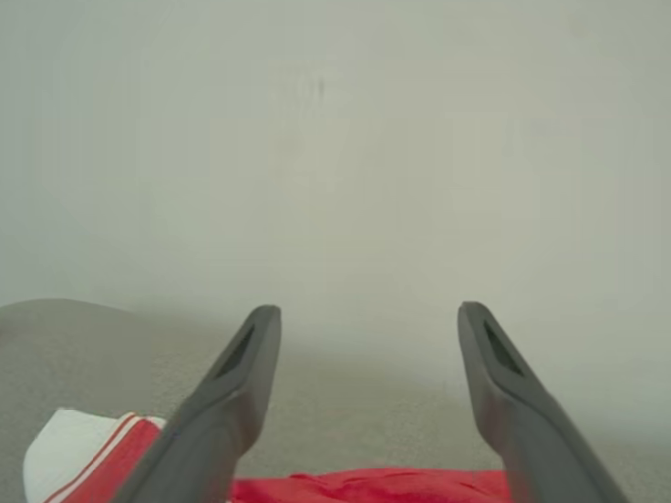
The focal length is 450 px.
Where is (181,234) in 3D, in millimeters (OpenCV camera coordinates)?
(-202, -21, 631)

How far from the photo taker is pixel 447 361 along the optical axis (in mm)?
498

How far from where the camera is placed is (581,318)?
41.3 cm

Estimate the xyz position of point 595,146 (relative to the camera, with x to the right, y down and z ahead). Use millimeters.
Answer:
(222, -91, 370)

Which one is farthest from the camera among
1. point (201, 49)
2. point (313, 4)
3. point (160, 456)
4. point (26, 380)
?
point (201, 49)

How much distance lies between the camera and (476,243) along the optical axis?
443mm

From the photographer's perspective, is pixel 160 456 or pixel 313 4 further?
pixel 313 4

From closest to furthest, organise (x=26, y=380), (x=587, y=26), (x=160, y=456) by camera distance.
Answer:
1. (x=160, y=456)
2. (x=587, y=26)
3. (x=26, y=380)

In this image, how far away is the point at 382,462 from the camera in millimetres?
284

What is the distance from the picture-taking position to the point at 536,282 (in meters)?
0.425

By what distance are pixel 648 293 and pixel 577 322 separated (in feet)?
0.223

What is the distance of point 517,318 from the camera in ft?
1.460

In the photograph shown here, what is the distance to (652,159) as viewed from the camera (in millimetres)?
352

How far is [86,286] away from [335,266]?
0.471 meters

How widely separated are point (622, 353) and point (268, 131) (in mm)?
438

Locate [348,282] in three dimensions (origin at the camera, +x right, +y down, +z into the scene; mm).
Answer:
(17, 36, 529)

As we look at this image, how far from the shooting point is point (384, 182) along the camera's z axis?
47.2 cm

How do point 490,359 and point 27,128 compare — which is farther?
point 27,128

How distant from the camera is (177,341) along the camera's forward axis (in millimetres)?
460

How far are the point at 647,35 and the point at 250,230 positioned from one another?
0.441m

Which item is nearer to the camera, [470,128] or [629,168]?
[629,168]

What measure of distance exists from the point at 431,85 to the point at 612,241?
219 mm

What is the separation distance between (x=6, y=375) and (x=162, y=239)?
0.907 feet
